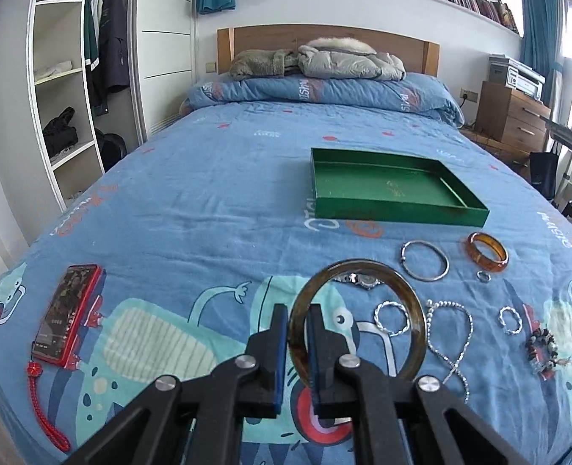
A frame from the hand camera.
Prompt: Now find how far the spot at (226, 112) is from the spot at (136, 223). [cm] A rough figure will do. Reply in plain English.
Response: Looks like 83 cm.

Prompt: Tell me which of the spot at (232, 257) and the spot at (399, 117) is more distant from the lens. Reply in plain English.
Response: The spot at (399, 117).

Prompt: What's the front-to-back distance from the spot at (429, 365) to the spot at (172, 185), relative to the camera? [cm] A rough figure will do. Reply in plain English.
Response: 28 cm farther.

Prompt: So how far away from us is the spot at (226, 112) in this picture? [cm] A rough figure will do. Reply in plain English.
Response: Around 104 cm.

Prompt: Range to the spot at (136, 223)? [cm] A rough figure will do. Reply in plain English.
Response: Maybe 38 cm.

